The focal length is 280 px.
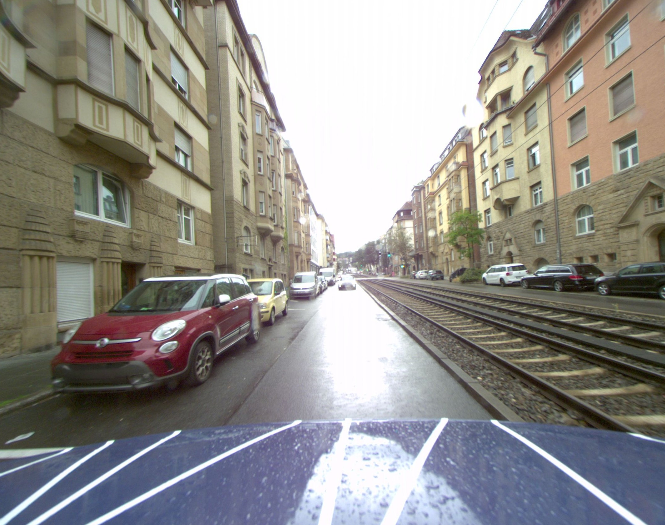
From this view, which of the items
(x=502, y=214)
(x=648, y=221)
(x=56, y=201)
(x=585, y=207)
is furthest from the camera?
(x=502, y=214)

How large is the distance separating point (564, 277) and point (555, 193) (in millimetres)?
10300

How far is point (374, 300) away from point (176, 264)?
994cm

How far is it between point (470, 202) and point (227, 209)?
31723 mm

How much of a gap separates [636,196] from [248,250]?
77.7 ft

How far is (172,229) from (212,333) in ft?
28.0

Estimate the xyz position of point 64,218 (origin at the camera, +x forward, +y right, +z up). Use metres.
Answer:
(7.41, -6.50, 1.05)

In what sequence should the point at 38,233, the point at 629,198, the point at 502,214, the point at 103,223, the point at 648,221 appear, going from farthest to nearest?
the point at 502,214 → the point at 629,198 → the point at 648,221 → the point at 103,223 → the point at 38,233

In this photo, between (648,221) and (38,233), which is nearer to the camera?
(38,233)

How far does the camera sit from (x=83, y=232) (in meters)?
7.72

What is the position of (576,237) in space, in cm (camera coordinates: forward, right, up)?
(1925, 1724, 175)

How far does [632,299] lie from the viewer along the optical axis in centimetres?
1114

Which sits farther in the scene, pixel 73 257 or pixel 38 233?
pixel 73 257

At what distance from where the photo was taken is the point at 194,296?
697 centimetres

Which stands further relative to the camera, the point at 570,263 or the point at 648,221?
the point at 570,263

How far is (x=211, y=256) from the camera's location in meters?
14.7

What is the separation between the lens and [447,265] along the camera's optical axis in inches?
1793

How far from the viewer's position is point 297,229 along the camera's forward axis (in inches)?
1527

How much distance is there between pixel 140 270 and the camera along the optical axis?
9946mm

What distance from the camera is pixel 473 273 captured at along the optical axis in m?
27.2

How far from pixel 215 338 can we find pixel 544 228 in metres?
27.0

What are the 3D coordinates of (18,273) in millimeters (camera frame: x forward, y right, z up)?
(6292, -6474, -247)

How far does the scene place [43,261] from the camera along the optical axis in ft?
21.6
